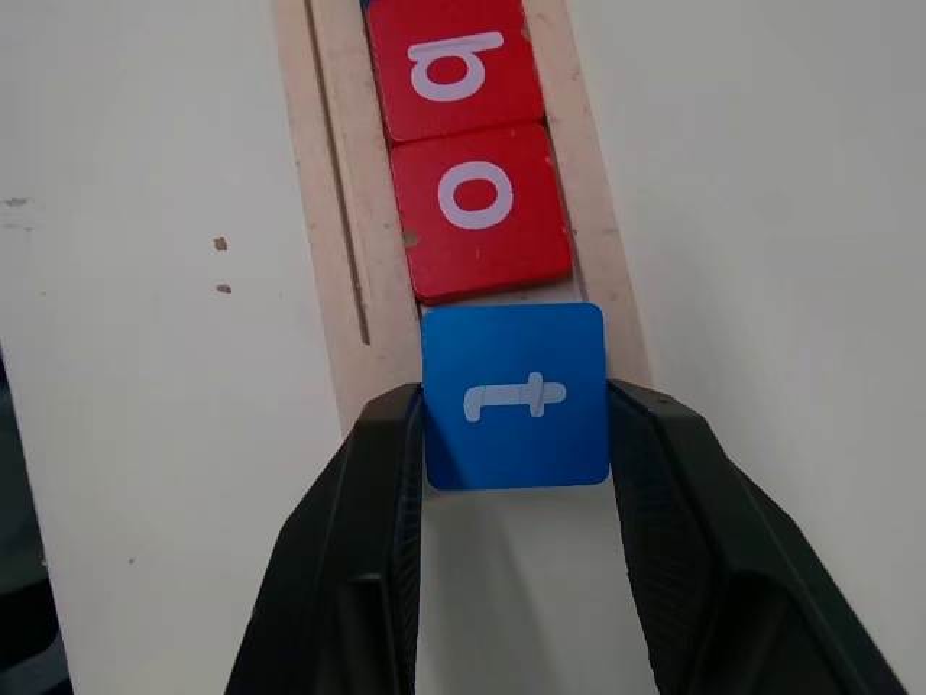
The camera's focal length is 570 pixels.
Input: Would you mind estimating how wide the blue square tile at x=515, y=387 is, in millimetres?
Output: 30
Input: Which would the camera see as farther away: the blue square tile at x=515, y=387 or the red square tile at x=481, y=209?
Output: red square tile
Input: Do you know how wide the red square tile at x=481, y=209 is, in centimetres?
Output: 3.3
